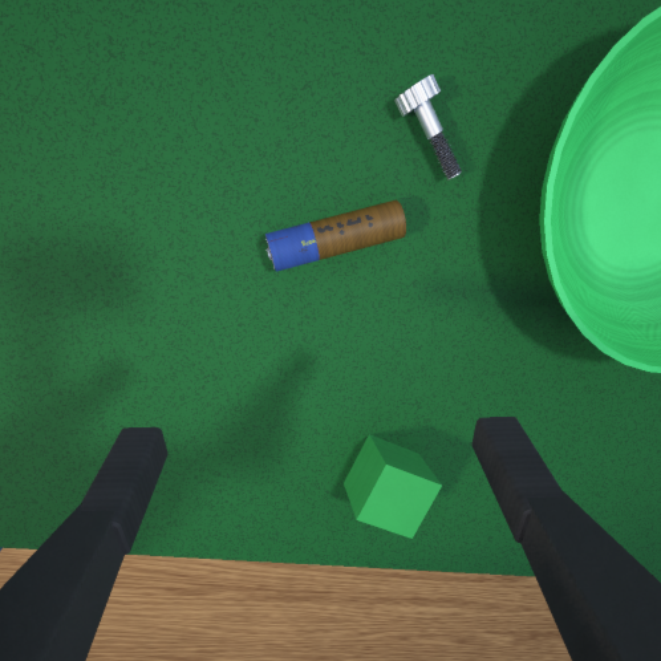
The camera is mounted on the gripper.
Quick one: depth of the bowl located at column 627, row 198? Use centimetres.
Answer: 24cm
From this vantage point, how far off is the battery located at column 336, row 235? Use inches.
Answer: 8in
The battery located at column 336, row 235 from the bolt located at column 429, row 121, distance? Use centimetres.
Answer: 7cm
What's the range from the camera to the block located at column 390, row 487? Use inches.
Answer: 9in
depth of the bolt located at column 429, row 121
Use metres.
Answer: 0.20m
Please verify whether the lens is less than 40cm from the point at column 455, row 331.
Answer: yes
